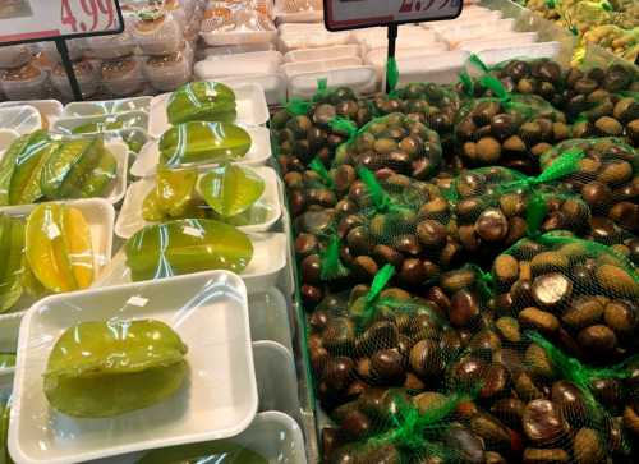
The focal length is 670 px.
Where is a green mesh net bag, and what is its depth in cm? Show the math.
Location: (515, 206)
Edge pixels: (456, 220), (577, 194)
Span in the image = √((577 − 456)² + (220 − 194)²) = 124 px
Real span ≈ 13.4 cm
Depth = focal length × real span / span in the image = 670 × 13.4 / 124 = 72.4 cm
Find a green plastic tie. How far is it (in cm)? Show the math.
Location: (375, 294)
Edge pixels: (361, 329), (389, 265)
Span in the image = √((389 − 361)² + (329 − 265)²) = 70 px
Real span ≈ 7.1 cm
Depth = focal length × real span / span in the image = 670 × 7.1 / 70 = 68.0 cm
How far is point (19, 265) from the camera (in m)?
0.695
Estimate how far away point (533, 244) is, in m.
0.688
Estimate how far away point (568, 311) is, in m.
0.621
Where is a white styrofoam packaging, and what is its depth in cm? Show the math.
Location: (251, 276)
Edge pixels: (95, 281), (286, 256)
Span in the image = √((286 − 95)² + (281 − 256)²) = 193 px
Real span ≈ 19.9 cm
Depth = focal length × real span / span in the image = 670 × 19.9 / 193 = 69.1 cm
